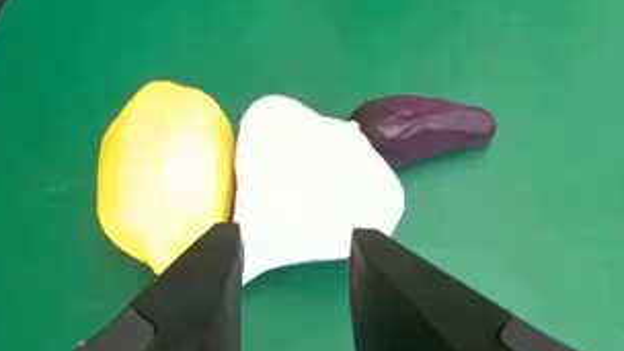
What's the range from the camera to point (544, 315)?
Its depth is about 23.1 cm.

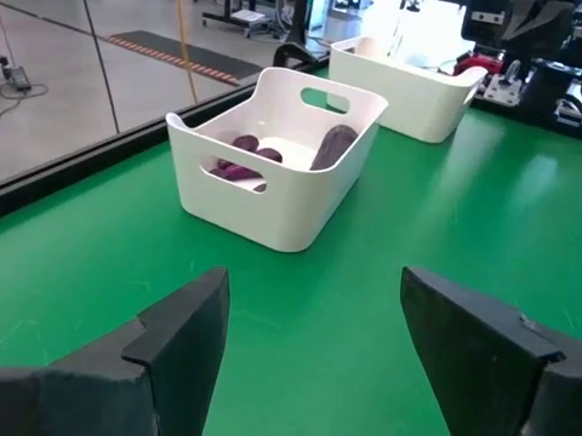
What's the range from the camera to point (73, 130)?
Its depth is about 219.5 cm.

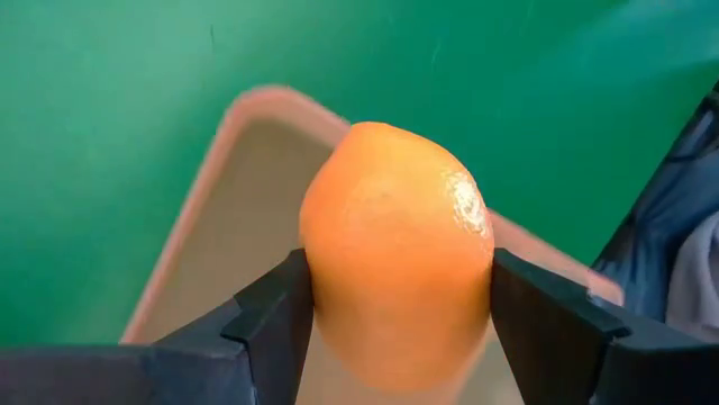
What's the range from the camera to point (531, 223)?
Its depth is about 28.3 cm.

